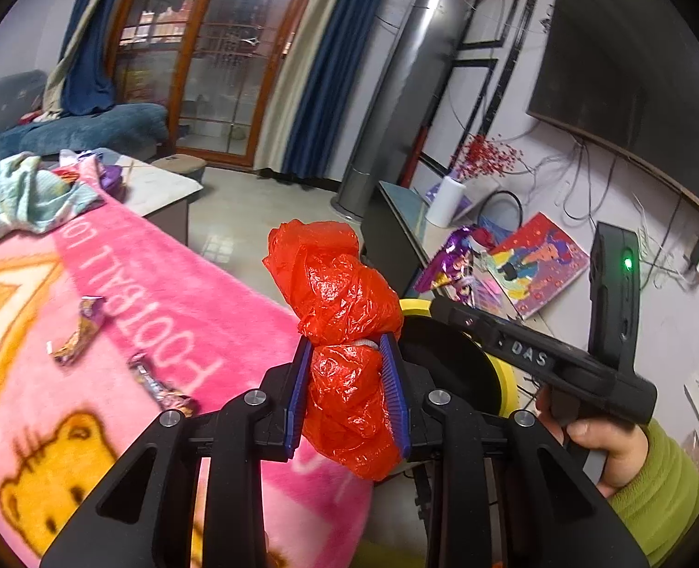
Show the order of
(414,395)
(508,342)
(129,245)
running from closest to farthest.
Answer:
(414,395)
(508,342)
(129,245)

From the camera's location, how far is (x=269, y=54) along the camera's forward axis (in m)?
1.60

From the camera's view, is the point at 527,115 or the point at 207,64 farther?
the point at 207,64

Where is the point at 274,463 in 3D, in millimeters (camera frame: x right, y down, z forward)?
(-54, 133, 174)

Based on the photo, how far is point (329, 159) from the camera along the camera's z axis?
2.04 metres

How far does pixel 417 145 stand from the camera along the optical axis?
5.770 feet

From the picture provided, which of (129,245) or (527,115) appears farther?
(527,115)

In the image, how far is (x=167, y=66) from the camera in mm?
1440

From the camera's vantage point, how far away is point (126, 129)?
112.7cm

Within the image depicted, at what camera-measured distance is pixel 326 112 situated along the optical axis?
171.3 centimetres

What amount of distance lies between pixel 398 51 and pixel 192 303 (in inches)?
72.76

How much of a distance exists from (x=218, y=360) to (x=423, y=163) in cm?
187.3

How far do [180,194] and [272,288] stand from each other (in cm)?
55.7

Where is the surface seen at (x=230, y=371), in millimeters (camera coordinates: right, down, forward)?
(-103, 76, 223)

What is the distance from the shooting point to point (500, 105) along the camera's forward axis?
1.04m

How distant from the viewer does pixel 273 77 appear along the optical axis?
66.55 inches

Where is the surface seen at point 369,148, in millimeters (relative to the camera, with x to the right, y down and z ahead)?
(129, -862, 1674)

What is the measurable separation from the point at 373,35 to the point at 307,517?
7.664 feet

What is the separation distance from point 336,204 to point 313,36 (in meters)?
1.24

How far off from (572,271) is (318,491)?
870mm

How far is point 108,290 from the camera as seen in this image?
226 millimetres

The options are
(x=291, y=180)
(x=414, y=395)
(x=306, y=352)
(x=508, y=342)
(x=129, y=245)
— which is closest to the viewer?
(x=414, y=395)

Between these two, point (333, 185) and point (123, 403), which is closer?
point (123, 403)
